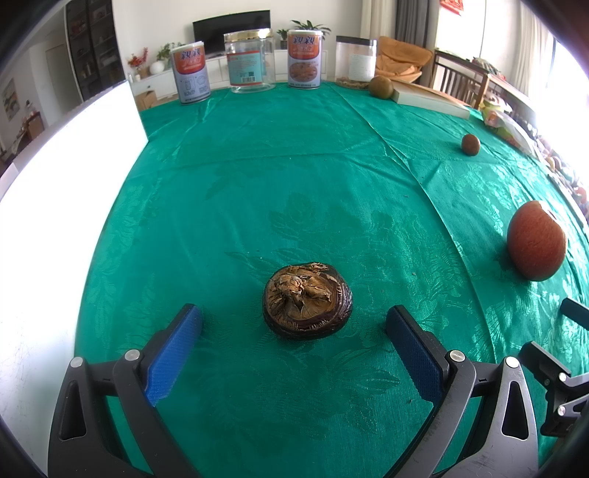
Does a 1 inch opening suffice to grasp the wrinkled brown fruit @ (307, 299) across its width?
nope
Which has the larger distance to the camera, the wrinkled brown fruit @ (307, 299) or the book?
book
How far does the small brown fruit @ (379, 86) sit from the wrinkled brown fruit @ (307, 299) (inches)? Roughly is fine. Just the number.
16
